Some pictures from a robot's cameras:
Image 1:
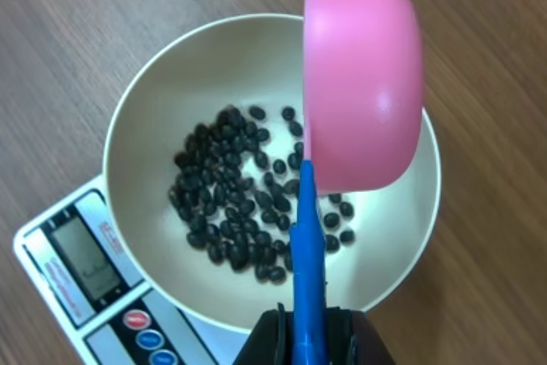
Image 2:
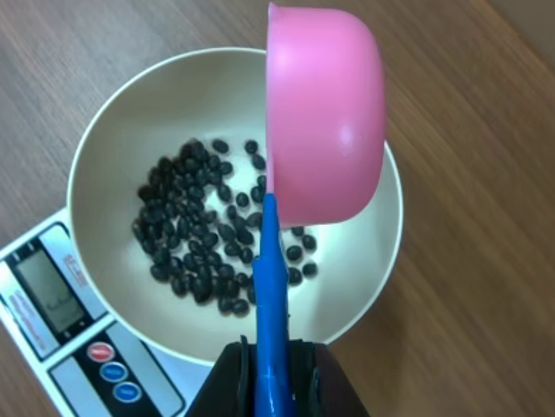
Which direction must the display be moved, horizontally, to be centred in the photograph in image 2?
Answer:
right
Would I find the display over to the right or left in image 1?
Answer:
left
